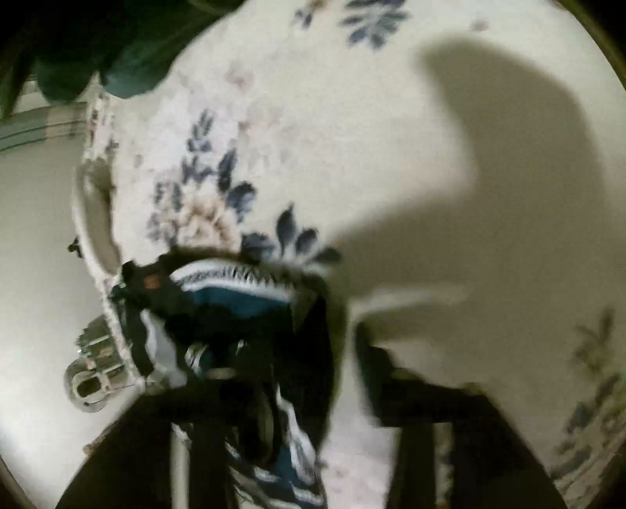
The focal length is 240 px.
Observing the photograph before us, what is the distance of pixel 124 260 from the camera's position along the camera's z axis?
29.3 centimetres
